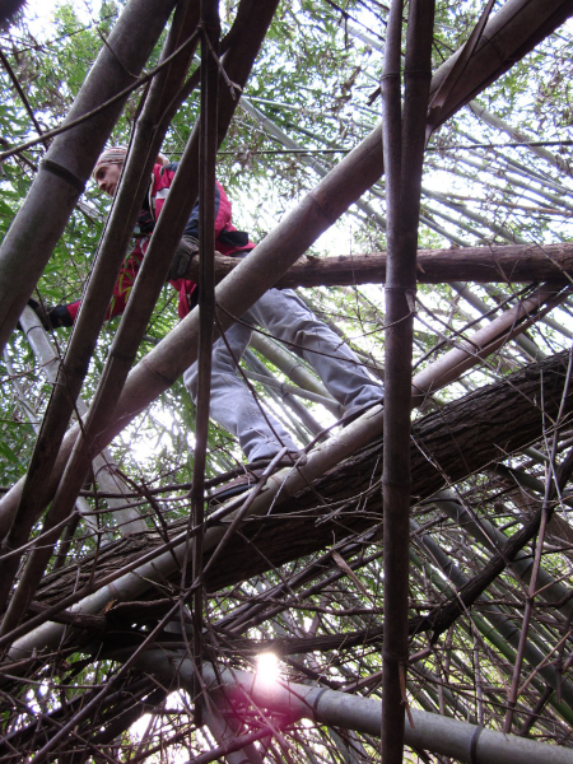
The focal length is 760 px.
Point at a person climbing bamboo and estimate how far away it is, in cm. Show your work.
Pixel: (237, 335)
Endpoints: (94, 167), (349, 417)
Apparent span = sqrt((349 - 94)**2 + (417 - 167)**2) = 357 px
Real span ~ 140.7 cm
Distance from the camera = focal length * real span / apparent span = 760 * 140.7 / 357 = 299.5 cm
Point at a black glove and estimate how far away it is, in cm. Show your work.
Pixel: (182, 257)
Endpoints: (171, 280), (192, 236)
Apparent span = sqrt((192 - 171)**2 + (280 - 236)**2) = 49 px
Real span ~ 16.7 cm
Distance from the camera = focal length * real span / apparent span = 760 * 16.7 / 49 = 259.0 cm
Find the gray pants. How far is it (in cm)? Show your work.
Pixel: (306, 345)
Endpoints: (194, 399), (344, 343)
Apparent span = sqrt((344 - 194)**2 + (399 - 343)**2) = 160 px
Real span ~ 63.1 cm
Distance from the camera = focal length * real span / apparent span = 760 * 63.1 / 160 = 299.7 cm
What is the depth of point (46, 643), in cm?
244.6
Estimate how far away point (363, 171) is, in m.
1.897
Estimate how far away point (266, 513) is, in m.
2.529
